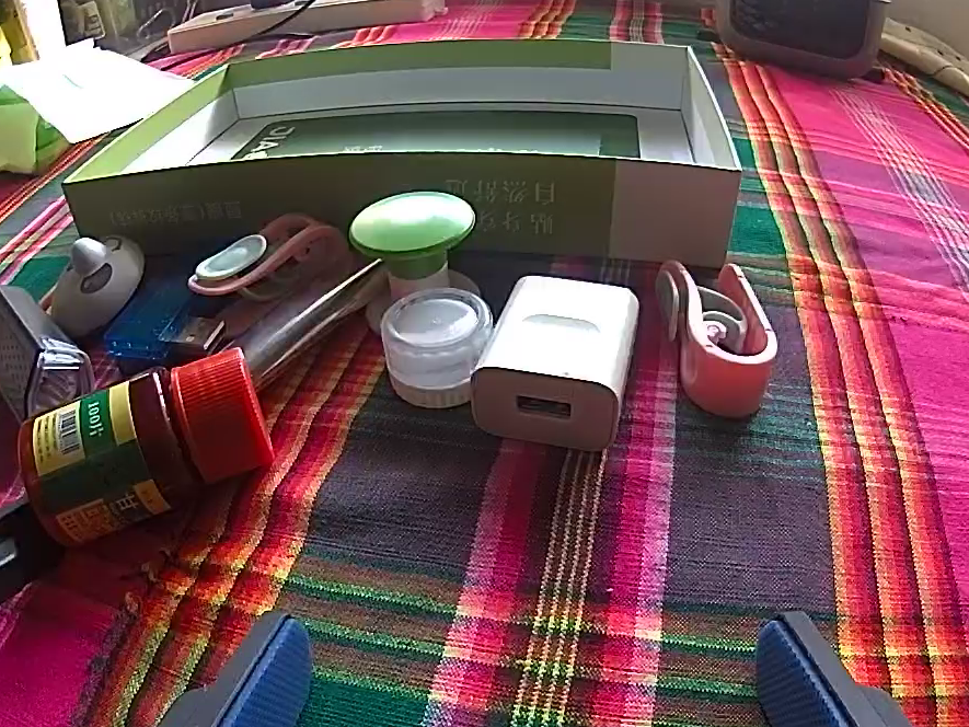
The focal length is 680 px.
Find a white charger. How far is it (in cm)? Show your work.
Position in the image: (552, 376)
Endpoints: (486, 348), (628, 373)
Apparent size = √((628 - 486)² + (373 - 348)²) = 144 px
Real size ≈ 3.2 cm
Depth = focal length × real size / apparent size = 680 × 3.2 / 144 = 15.1 cm
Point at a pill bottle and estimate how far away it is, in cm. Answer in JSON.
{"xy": [133, 449], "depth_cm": 12.3}
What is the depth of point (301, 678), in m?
0.111
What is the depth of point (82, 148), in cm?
33.2
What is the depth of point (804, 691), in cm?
9.3
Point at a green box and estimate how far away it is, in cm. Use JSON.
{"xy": [314, 123], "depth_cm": 30.2}
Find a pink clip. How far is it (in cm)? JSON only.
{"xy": [723, 331], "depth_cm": 16.0}
